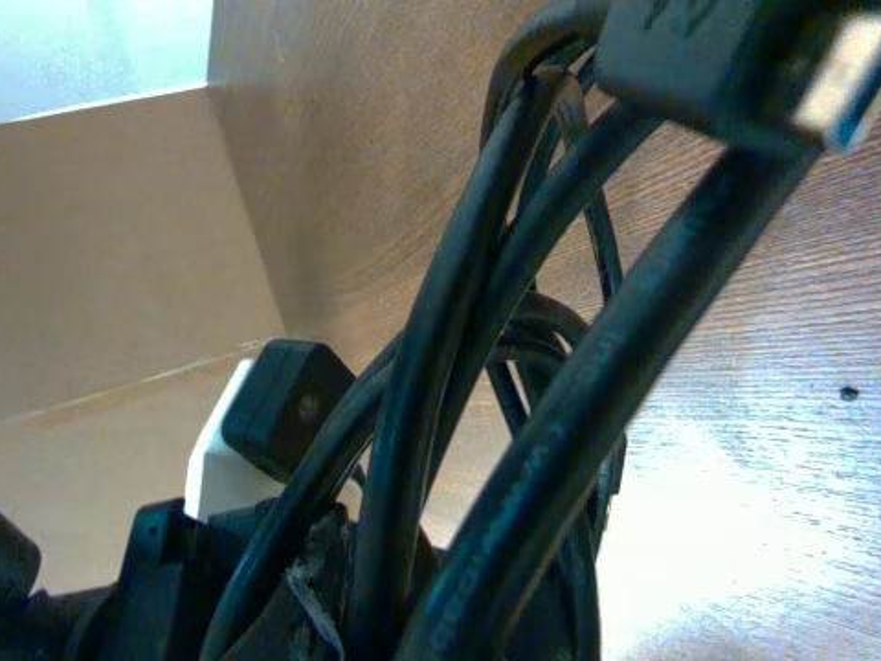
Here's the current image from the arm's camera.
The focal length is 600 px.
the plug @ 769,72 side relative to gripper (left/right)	right
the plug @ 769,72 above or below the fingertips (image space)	above
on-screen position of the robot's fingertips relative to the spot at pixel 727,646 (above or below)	above
